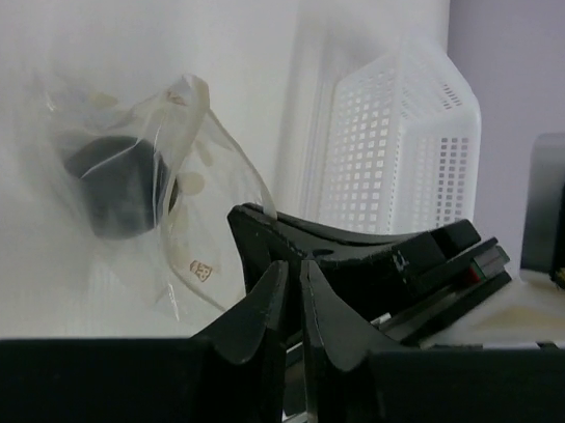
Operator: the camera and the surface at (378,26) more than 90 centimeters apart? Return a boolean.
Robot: false
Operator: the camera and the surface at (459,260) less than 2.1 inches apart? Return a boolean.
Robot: false
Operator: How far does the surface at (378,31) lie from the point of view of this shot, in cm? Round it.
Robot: ~55 centimeters
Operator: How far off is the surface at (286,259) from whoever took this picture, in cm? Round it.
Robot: ~18 centimeters
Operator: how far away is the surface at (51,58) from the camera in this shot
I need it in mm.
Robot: ~251 millimeters
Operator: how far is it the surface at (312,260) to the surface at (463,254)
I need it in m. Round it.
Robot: ~0.05 meters
